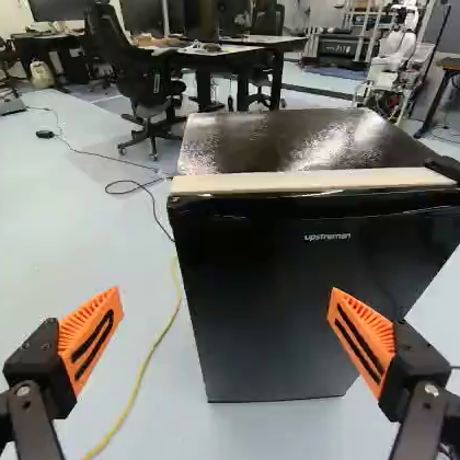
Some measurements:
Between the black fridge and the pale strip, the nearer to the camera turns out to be the pale strip.
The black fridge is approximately 45.3cm in width.
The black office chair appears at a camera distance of 183.1cm.
